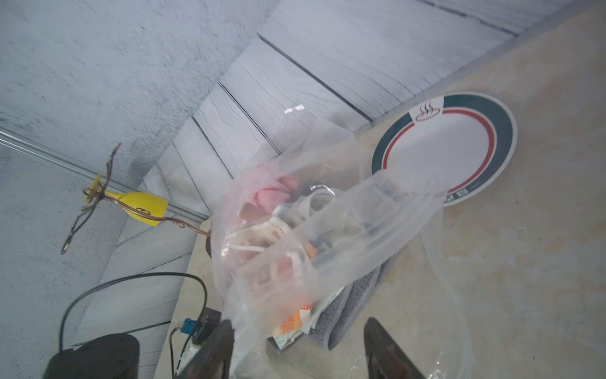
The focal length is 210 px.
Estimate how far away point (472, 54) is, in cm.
32.3
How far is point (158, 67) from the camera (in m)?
0.413
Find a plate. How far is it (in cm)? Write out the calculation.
Pixel: (457, 133)
Opposite edges: (397, 120), (505, 166)
Apparent size = sqrt((505 - 397)^2 + (166 - 120)^2) = 117 px
Physical size: about 15.9 cm
Distance = focal length * physical size / apparent size = 210 * 15.9 / 117 = 28.5 cm
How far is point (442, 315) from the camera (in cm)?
23.4
